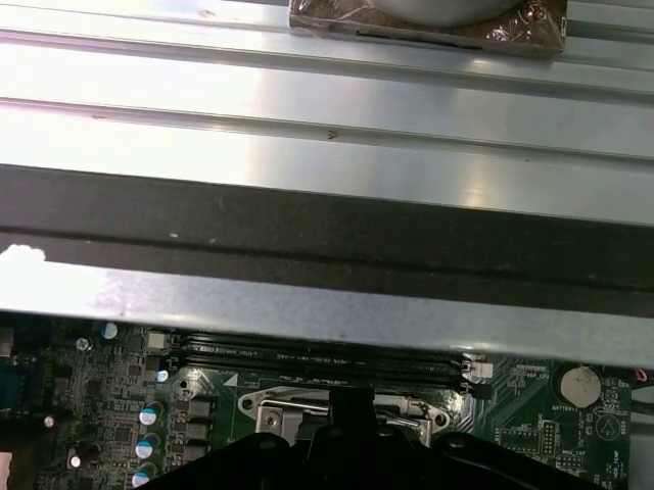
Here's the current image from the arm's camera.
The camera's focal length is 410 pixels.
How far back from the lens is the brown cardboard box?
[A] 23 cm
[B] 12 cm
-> A
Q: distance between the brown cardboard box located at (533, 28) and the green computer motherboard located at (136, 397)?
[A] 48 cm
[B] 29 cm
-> B
